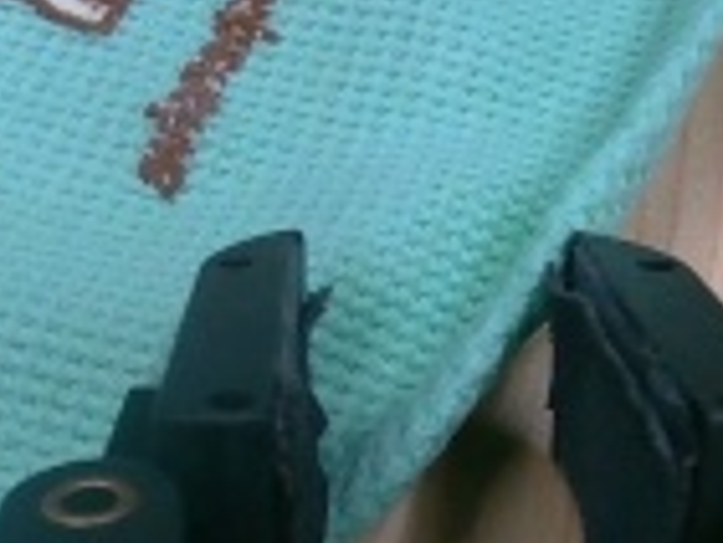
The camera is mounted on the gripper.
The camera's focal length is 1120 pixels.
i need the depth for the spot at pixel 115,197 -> 11.3 cm.
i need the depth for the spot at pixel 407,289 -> 10.6 cm.
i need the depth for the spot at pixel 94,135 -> 11.6 cm.
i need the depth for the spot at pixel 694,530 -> 7.0 cm.
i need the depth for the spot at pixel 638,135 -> 11.7 cm.
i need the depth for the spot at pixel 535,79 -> 12.4 cm.
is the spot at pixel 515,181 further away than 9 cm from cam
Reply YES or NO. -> YES.
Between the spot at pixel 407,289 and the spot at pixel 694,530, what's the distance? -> 4.3 cm.
